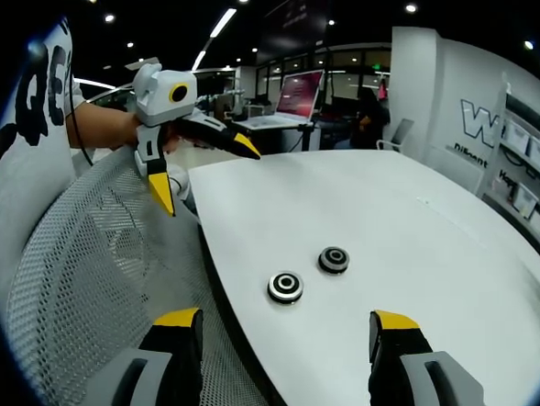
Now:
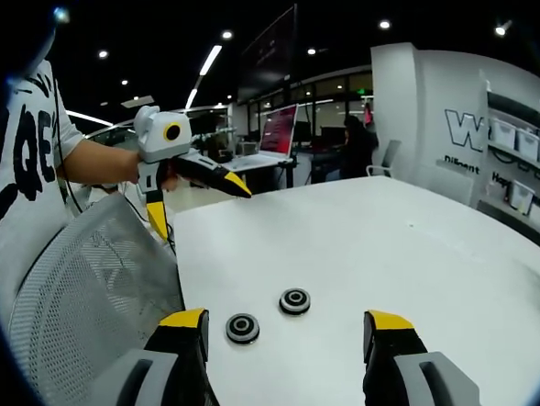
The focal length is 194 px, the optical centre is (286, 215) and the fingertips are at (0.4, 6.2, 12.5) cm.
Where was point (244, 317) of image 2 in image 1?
[286, 275]
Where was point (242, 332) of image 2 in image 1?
[285, 290]
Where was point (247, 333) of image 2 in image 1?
[291, 292]
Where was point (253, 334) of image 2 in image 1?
[296, 293]
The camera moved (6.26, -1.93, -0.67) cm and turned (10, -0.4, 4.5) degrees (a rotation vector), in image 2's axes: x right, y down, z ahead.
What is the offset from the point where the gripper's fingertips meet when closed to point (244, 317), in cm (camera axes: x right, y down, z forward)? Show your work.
In image 1: (286, 275)
Lens distortion: too large to triangulate
Depth ~ 22.1 cm
Right of the camera ~ -5.4 cm
Down from the camera ~ 13.1 cm
Offset = (right, down, depth) - fingertips = (-5.4, 13.1, 22.1) - (0.4, 6.2, 12.5) = (-5.8, 6.9, 9.6) cm
Would the fingertips close on that exact spot? no
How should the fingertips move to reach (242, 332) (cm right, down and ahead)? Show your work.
In image 1: (285, 290)
Lens distortion: too large to triangulate
Depth ~ 20.0 cm
Right of the camera ~ -5.3 cm
Down from the camera ~ 14.1 cm
Offset = (right, down, depth) - fingertips = (-5.3, 14.1, 20.0) - (0.4, 6.2, 12.5) = (-5.7, 7.9, 7.5) cm
Would the fingertips close on that exact spot? no
